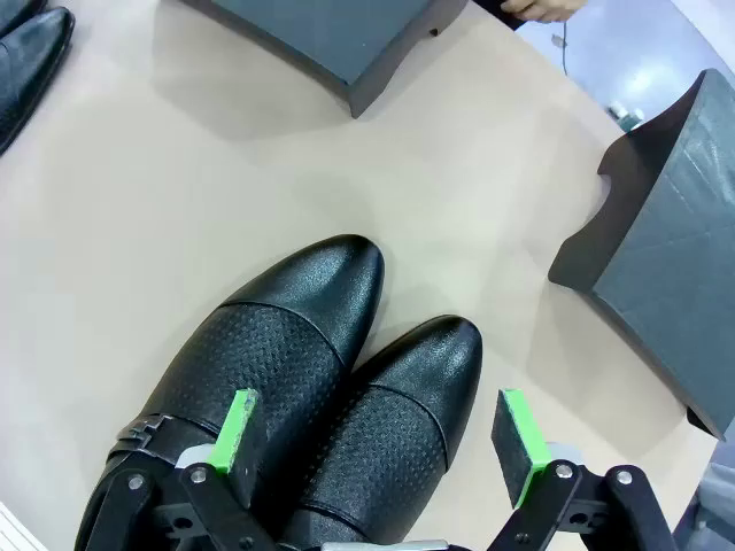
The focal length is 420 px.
Of the spot at pixel 554,127 and the spot at pixel 687,122, which lies nearer to the camera?
the spot at pixel 687,122

Of the spot at pixel 551,364 and the spot at pixel 77,374, which lies nearer to the camera?
the spot at pixel 77,374

Of the spot at pixel 199,428 and the spot at pixel 378,398, which lies nearer to the camera?
the spot at pixel 199,428

Depth reading at the spot at pixel 149,374? Answer in cm. A rough figure will do.
24 cm

